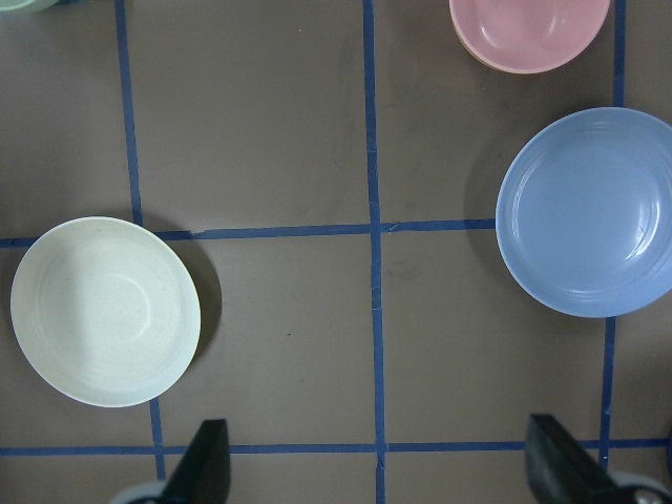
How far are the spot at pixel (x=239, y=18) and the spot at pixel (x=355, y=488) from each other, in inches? 19.9in.
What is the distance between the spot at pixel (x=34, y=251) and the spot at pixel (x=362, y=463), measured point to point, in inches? 16.0in.
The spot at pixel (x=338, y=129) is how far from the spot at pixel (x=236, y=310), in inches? 8.4in.
